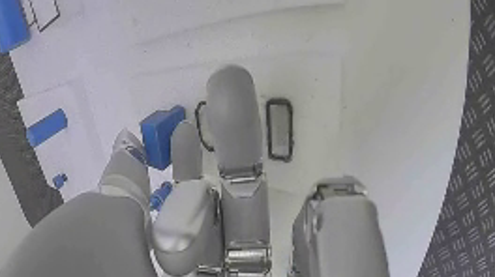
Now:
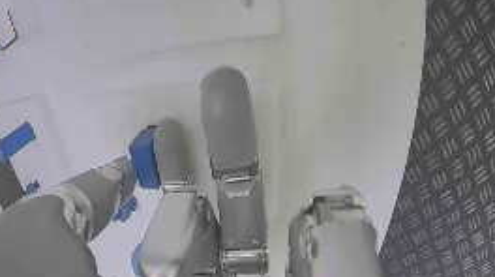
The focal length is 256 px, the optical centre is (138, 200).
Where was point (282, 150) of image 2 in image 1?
[340, 129]
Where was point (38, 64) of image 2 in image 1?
[77, 46]
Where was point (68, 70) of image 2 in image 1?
[111, 49]
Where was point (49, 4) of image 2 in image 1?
out of view
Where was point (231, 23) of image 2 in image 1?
out of view
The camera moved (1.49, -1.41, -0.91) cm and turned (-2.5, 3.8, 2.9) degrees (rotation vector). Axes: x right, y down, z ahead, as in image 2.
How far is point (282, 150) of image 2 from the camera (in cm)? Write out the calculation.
In image 1: (340, 129)
Lens distortion: too large to triangulate
Depth ≈ 9.6 cm
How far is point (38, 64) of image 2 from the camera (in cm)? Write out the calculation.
In image 1: (77, 46)
Lens distortion: too large to triangulate
Depth ≈ 17.8 cm
